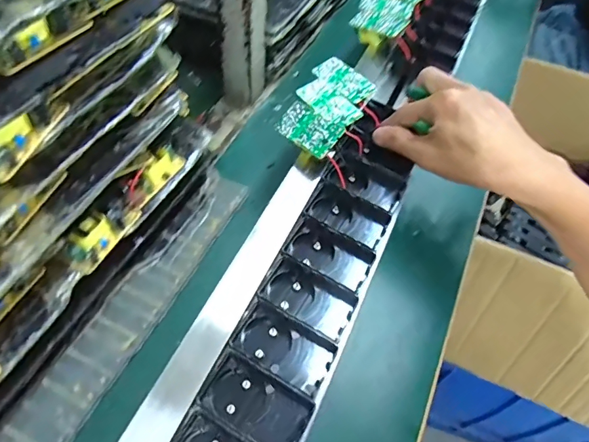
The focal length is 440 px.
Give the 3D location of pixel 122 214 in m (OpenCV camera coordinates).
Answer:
(-0.139, -0.005, 0.355)

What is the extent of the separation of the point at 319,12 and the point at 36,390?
0.564m

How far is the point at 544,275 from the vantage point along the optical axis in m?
0.485

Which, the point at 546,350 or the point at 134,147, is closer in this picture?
the point at 134,147

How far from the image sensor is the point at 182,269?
41.3 centimetres

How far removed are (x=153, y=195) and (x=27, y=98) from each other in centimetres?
14.6

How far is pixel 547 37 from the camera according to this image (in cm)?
91.4

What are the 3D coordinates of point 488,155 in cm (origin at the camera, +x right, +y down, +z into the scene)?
(15.5, -5.3, 35.2)

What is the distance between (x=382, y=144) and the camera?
429 millimetres

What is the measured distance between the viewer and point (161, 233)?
1.389 feet

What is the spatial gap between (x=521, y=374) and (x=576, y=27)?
746 millimetres

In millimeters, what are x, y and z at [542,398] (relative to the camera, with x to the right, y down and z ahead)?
(325, 232, 575)

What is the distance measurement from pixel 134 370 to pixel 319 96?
307 millimetres

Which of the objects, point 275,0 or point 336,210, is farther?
point 275,0

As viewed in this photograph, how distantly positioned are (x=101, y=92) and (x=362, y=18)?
365 millimetres

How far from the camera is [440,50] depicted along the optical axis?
0.539 metres

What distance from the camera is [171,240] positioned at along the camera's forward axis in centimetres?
42.4

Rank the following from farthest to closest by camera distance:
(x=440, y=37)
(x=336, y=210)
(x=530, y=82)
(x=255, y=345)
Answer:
(x=530, y=82)
(x=440, y=37)
(x=336, y=210)
(x=255, y=345)

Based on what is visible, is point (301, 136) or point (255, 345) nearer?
point (255, 345)

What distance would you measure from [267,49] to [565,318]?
0.469 meters

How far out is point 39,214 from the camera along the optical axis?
0.300 m

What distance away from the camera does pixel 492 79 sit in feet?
2.446

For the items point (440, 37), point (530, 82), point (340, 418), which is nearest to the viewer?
point (340, 418)
